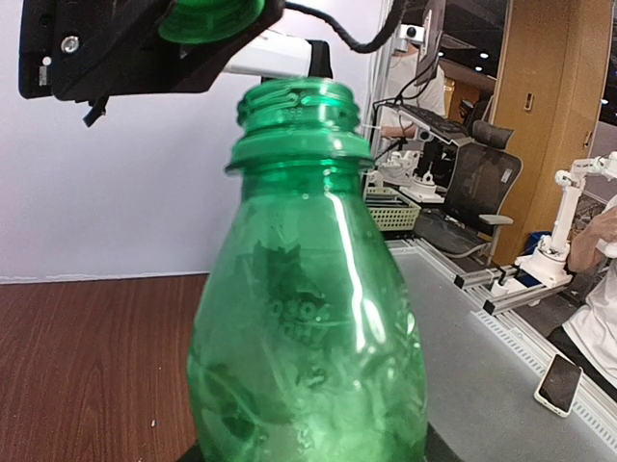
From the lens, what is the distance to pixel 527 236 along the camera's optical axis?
2.183m

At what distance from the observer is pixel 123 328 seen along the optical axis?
49.0cm

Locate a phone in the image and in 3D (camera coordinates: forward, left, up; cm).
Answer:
[557,383], at (45.4, -45.4, -26.9)

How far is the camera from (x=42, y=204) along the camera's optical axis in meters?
0.527

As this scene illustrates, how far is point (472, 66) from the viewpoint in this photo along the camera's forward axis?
4198 mm

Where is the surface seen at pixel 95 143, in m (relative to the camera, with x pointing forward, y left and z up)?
(0.529, 0.444, 0.195)

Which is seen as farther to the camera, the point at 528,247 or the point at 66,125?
the point at 528,247

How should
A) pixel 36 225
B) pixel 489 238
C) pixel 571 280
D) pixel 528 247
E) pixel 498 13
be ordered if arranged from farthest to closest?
pixel 498 13 → pixel 528 247 → pixel 489 238 → pixel 571 280 → pixel 36 225

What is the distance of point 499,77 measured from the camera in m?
2.240

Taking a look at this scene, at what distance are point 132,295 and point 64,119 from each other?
1.276 feet

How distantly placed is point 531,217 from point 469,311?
2.010 meters

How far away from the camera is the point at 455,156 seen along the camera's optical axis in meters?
2.129

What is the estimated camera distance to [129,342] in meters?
0.465

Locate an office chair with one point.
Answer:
[482, 183]

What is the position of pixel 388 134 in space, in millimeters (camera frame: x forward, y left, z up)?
(745, -175, 258)

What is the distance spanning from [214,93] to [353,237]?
634 millimetres

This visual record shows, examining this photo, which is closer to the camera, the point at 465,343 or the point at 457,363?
the point at 457,363

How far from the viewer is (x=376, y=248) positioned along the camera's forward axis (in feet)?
0.202

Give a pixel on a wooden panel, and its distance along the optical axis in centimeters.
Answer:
(554, 115), 185.4 centimeters

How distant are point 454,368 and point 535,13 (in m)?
2.895
